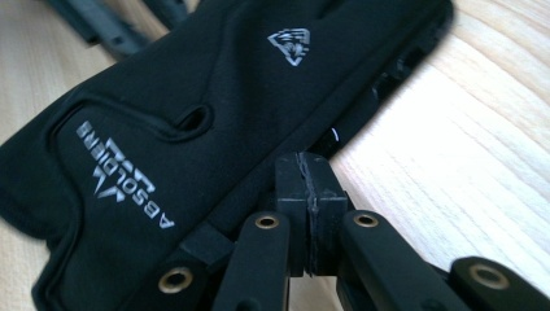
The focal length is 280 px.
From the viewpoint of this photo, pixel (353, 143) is 120 millimetres away.
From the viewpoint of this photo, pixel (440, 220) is 103 millimetres away.
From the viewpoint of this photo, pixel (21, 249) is 123 millimetres away.
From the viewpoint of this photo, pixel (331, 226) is 71 millimetres away.
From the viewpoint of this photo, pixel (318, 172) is 78 millimetres away.
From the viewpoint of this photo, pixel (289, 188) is 73 millimetres away.
